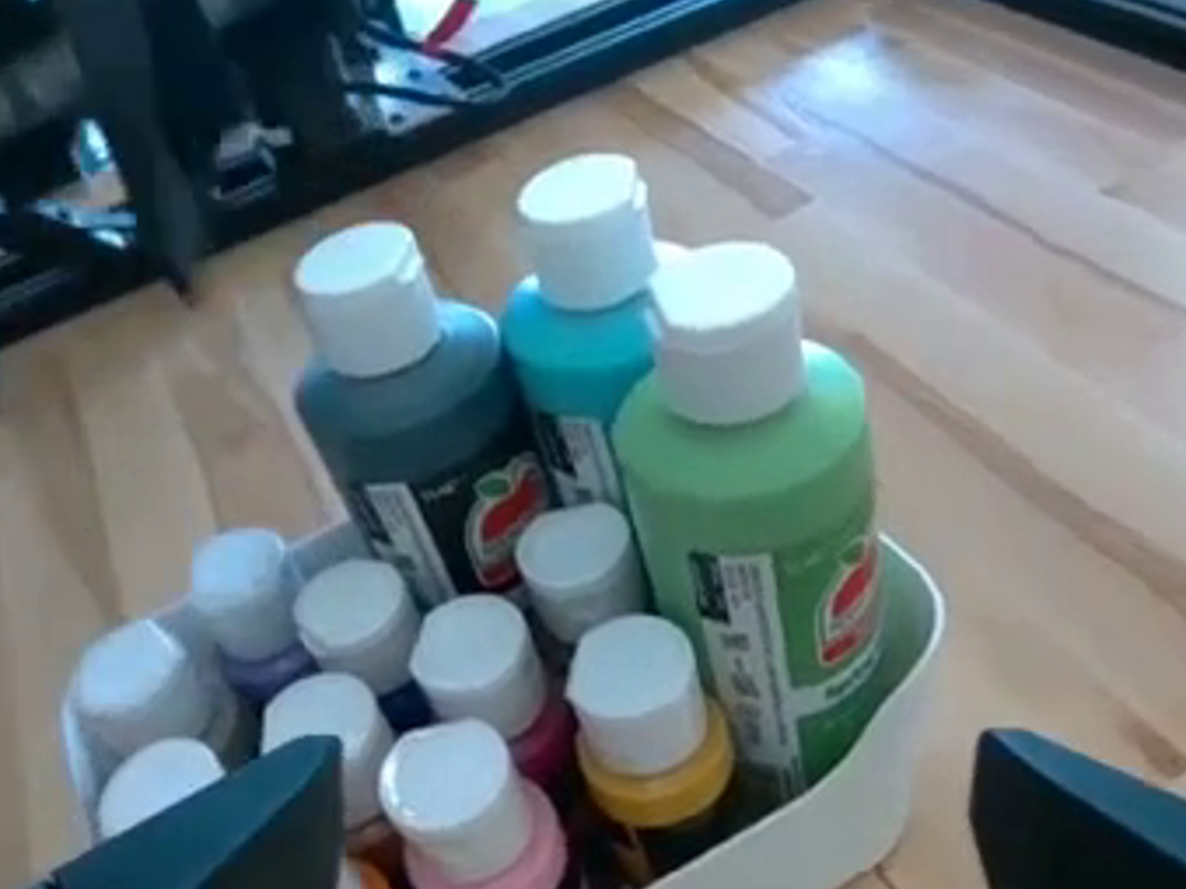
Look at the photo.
(1) Where should a robot be, left or right of the cap at pixel (362, 274), to push it away from the side edge of the picture it's nearest?
Solution: Left.
(2) To widen the gap between the large green bottle at pixel (743, 428) and the cap at pixel (362, 274) by moving only the cap at pixel (362, 274), should it be shoved left or right in the image?
Solution: Left.
